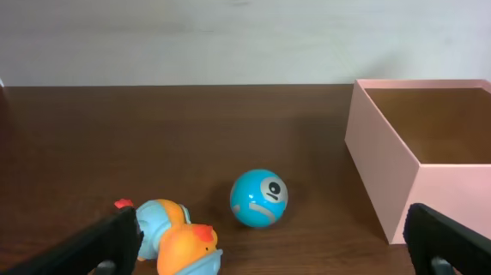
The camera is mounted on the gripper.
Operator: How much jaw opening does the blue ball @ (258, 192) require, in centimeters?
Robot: 5.6 centimeters
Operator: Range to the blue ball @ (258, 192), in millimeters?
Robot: 261 millimeters
